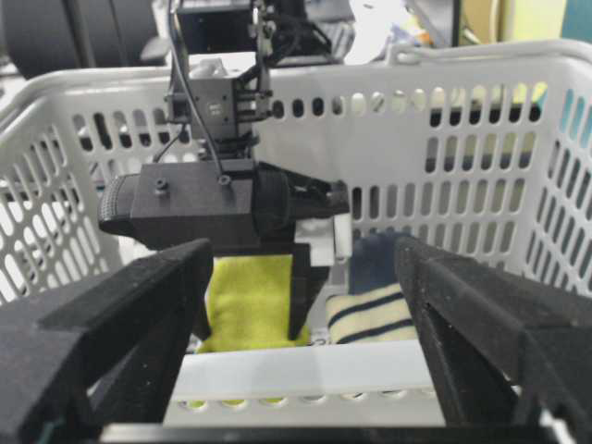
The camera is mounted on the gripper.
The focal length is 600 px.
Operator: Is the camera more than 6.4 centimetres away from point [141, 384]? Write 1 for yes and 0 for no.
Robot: 1
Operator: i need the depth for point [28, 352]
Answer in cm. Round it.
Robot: Estimated at 8 centimetres.
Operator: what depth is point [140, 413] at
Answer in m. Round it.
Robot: The camera is 0.12 metres from point [140, 413].
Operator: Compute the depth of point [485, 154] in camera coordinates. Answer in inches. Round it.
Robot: Close to 18 inches.
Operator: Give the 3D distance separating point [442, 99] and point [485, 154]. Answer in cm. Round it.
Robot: That's roughly 6 centimetres.
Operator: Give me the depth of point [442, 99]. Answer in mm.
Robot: About 447 millimetres.
